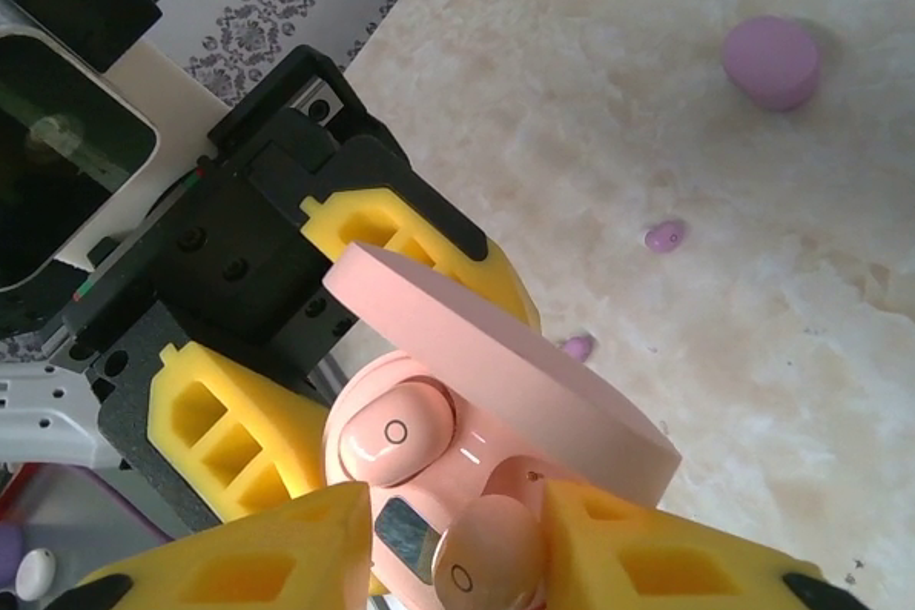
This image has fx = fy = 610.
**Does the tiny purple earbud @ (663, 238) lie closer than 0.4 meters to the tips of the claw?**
yes

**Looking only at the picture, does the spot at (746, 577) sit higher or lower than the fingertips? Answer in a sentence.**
In the picture, the spot at (746, 577) appears lower than the fingertips.

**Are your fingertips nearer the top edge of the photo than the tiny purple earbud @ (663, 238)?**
No.

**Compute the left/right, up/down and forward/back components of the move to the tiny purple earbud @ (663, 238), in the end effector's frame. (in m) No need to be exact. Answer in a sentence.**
In the end effector's own frame, reaching the tiny purple earbud @ (663, 238) takes a move of 0.13 meters to the right, 0.06 meters down and 0.27 meters forward.

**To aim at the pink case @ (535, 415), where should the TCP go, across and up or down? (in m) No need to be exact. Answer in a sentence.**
Shift 0.01 meters to the right and 0.03 meters up.

